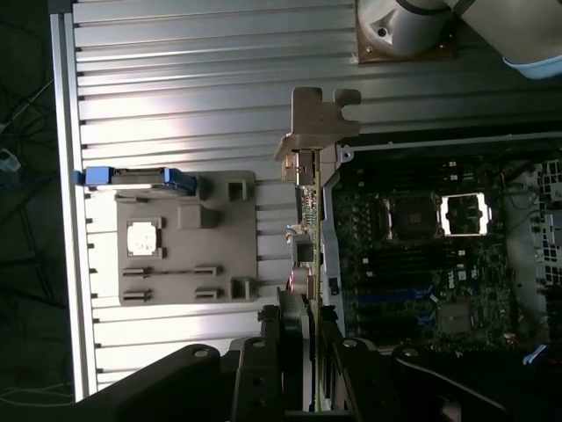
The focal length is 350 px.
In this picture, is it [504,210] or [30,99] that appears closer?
[504,210]

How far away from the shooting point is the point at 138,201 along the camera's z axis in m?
0.52

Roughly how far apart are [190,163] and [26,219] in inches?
46.48

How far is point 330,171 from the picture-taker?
1.270 ft

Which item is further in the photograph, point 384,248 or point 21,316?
point 21,316

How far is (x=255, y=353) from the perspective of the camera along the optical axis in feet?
0.33

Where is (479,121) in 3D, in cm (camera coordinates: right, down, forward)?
(32.5, -15.2, 55.7)

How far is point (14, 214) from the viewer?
1357 millimetres

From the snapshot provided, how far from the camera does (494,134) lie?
38.9cm

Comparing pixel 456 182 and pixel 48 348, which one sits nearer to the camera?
pixel 456 182

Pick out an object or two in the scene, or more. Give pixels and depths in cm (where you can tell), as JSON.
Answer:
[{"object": "gpu", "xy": [304, 231]}, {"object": "grey parts holder", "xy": [190, 236], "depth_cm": 54.5}, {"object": "open computer case", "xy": [439, 264], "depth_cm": 53.0}]

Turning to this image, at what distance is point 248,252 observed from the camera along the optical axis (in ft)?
1.78

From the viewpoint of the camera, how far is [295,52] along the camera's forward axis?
21.95 inches

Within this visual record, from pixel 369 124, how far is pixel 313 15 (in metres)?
0.20

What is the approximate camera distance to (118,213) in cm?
54.3

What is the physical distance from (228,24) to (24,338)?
4.908 feet

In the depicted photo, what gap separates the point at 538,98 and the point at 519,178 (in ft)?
0.44

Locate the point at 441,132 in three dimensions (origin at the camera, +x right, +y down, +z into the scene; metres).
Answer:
(0.181, -0.093, 0.387)
